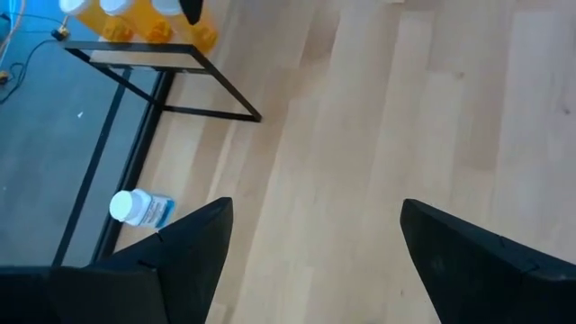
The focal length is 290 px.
(1) For this image, determine the depth of the surface at column 22, row 32. (in cm)
Solution: 238
(2) For this image, determine the depth of the shelf @ column 145, row 56. (in cm)
Solution: 34
(3) For this image, determine the depth of the surface at column 331, row 163. (in cm)
Solution: 41
(4) For this image, determine the depth of the surface at column 454, row 111. (in cm)
Solution: 38
(5) For this image, determine the depth of the surface at column 351, row 44. (in cm)
Solution: 45
(6) For this image, determine the depth of the surface at column 166, row 89. (in cm)
Solution: 53
(7) Let me know the depth of the surface at column 194, row 88. (in cm)
Solution: 52
(8) How distant is the surface at column 442, row 255 from the shelf @ column 145, row 56 (cm)?
Solution: 37
